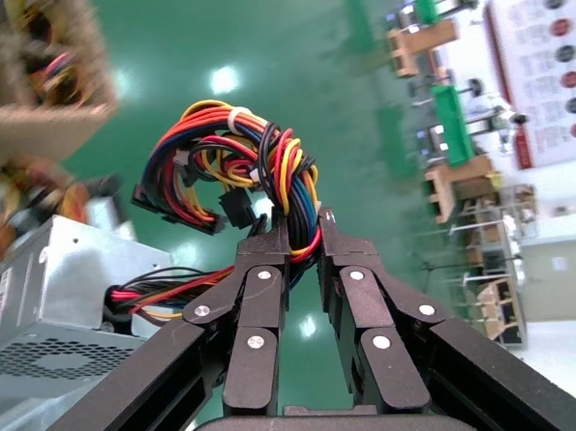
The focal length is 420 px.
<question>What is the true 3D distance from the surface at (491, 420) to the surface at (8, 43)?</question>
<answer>52.3 cm</answer>
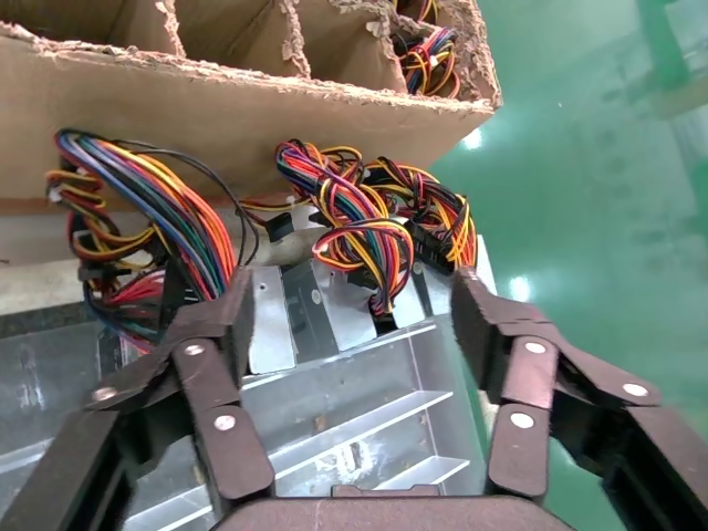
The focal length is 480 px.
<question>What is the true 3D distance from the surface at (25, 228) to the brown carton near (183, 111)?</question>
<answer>23.8 cm</answer>
